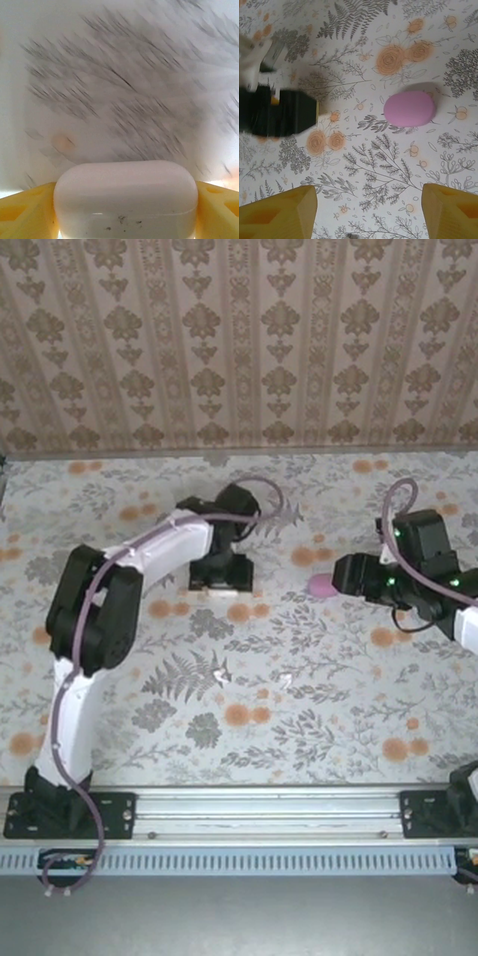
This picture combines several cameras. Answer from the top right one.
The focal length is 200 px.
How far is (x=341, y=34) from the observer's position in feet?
1.079

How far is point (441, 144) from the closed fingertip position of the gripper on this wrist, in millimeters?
156

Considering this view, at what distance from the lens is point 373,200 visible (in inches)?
9.95

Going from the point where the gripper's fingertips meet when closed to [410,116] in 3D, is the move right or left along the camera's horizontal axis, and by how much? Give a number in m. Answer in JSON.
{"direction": "right", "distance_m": 0.053}

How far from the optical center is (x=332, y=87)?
320 mm

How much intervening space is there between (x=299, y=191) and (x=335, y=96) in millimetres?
240

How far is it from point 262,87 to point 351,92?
122 mm

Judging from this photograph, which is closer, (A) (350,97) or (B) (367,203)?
(B) (367,203)

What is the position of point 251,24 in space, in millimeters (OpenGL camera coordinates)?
(-271, 240, -498)

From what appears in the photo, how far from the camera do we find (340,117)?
30.2cm

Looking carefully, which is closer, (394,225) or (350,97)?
(394,225)

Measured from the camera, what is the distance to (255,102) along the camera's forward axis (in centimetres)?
24.0

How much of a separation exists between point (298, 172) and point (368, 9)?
291 millimetres

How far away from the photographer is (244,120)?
232 millimetres

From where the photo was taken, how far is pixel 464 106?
213mm

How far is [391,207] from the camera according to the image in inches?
9.40

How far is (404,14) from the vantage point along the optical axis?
27.2 cm

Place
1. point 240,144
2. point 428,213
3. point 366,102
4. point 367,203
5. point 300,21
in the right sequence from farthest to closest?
point 240,144
point 300,21
point 366,102
point 367,203
point 428,213

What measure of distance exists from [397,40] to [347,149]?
172 mm

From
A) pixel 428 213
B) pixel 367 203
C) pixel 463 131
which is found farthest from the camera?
pixel 367 203

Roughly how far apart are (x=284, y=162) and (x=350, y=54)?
22.1cm

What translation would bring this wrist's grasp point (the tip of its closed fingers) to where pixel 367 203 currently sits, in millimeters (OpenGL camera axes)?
(6, -76, -163)

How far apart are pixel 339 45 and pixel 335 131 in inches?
5.71

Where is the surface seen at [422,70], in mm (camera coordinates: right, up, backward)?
(83, 64, -245)

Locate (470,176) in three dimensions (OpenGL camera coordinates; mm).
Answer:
(119, -60, -199)

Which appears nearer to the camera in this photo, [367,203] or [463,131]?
[463,131]

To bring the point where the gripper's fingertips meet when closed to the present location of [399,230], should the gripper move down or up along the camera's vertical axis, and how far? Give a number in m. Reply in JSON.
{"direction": "down", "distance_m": 0.097}
